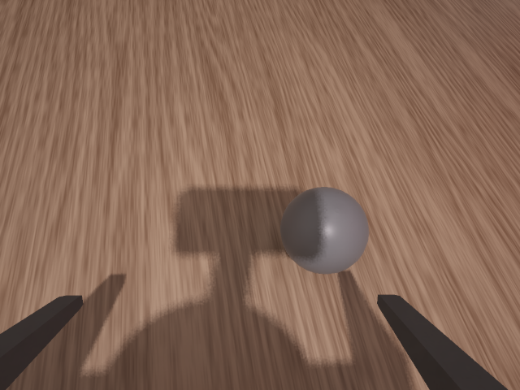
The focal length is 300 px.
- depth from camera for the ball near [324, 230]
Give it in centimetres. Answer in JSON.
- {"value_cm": 12.7}
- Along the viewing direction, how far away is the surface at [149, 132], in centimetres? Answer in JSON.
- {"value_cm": 19.5}
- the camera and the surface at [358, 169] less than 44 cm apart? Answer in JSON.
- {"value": true}
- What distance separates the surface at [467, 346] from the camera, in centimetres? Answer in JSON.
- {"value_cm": 14.8}
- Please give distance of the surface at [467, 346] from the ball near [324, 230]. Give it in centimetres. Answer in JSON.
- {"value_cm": 9.9}
